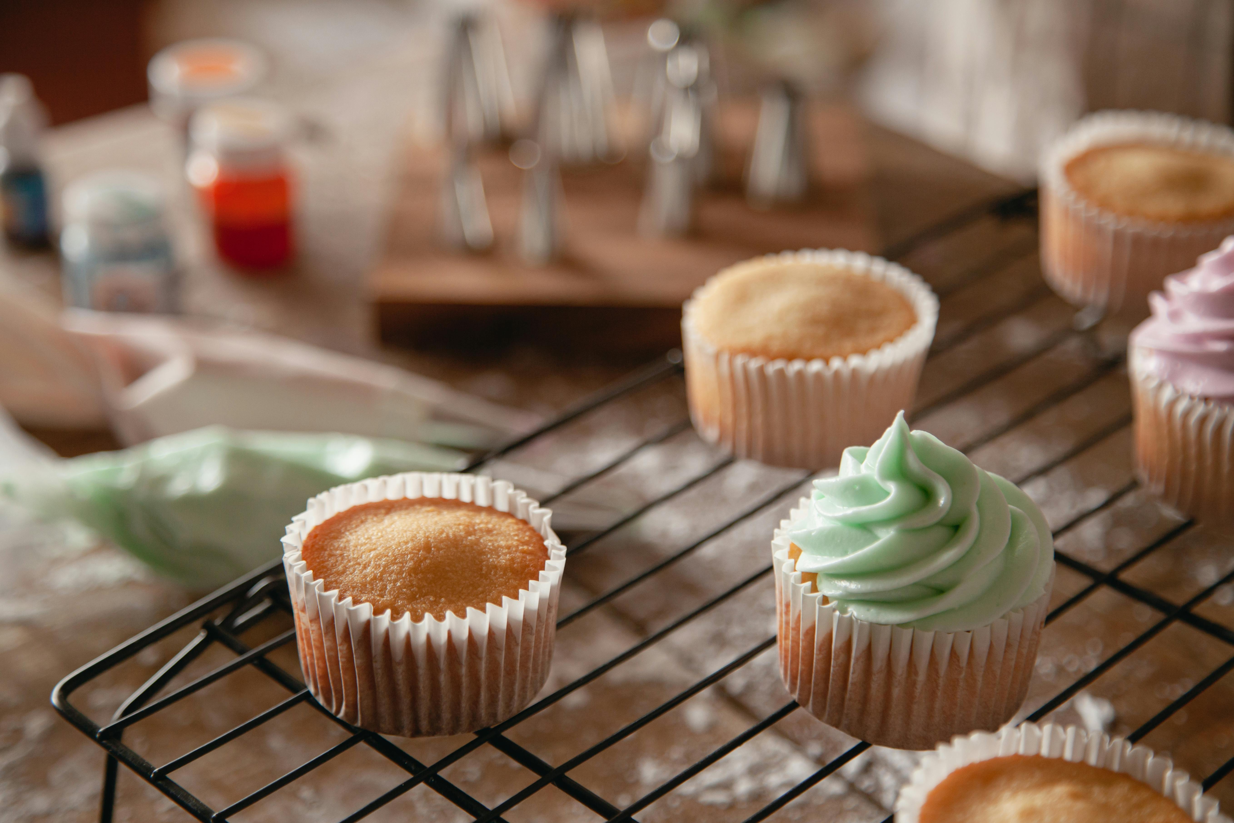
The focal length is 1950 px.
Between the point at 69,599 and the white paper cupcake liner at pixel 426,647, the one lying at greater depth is the point at 69,599.
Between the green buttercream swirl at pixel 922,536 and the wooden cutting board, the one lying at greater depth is the wooden cutting board.
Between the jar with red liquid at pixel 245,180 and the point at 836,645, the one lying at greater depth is the jar with red liquid at pixel 245,180.
